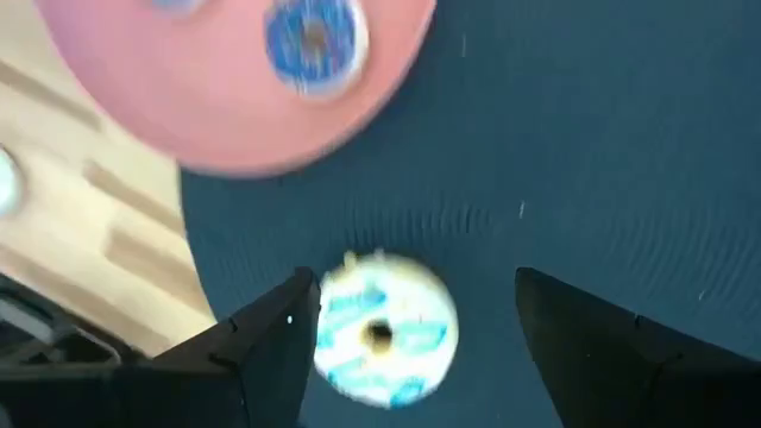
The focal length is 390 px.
(1) fingertips to the donut at (383, 329) under 5.5 cm?
Solution: nope
